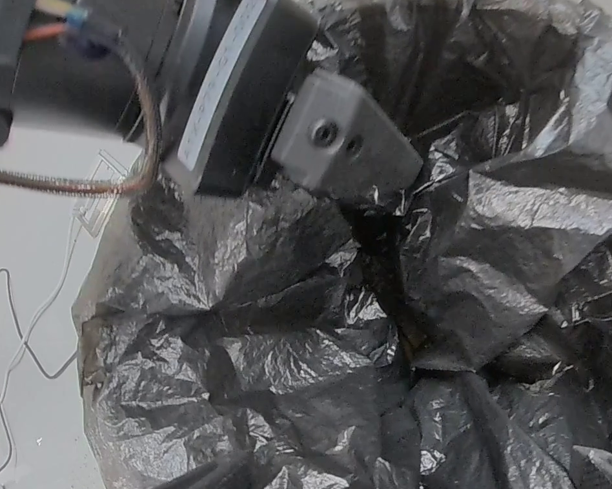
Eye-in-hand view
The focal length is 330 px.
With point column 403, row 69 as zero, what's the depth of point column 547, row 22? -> Approximately -1.4 inches.
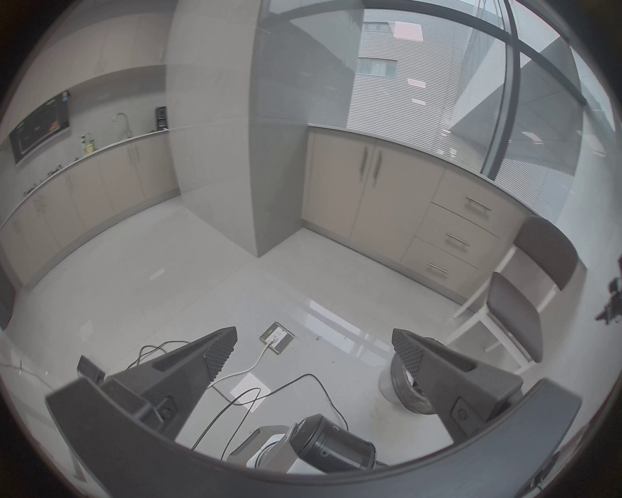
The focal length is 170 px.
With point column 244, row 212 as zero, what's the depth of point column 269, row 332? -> Approximately -7.3 inches.
